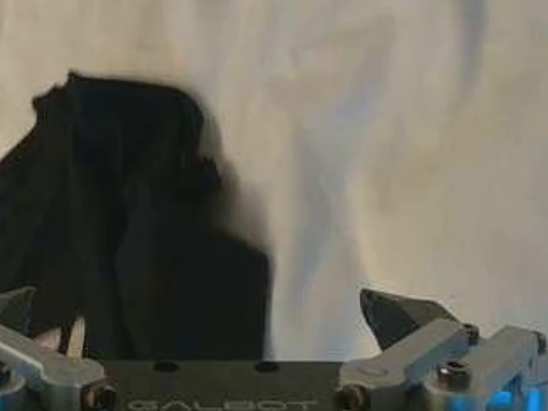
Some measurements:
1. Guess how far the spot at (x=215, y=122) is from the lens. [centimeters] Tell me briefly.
Somewhere near 42.9 cm.
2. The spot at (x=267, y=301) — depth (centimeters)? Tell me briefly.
Approximately 35.1 cm.
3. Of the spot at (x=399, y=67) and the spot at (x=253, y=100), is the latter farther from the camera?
Yes.
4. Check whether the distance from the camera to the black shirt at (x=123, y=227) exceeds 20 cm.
Yes.
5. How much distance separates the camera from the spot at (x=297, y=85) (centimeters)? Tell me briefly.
The depth is 39.8 cm.
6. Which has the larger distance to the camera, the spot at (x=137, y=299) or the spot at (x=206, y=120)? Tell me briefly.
The spot at (x=206, y=120) is further away.
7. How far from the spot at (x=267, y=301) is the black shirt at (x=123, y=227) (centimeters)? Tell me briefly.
Just about 12.6 cm.
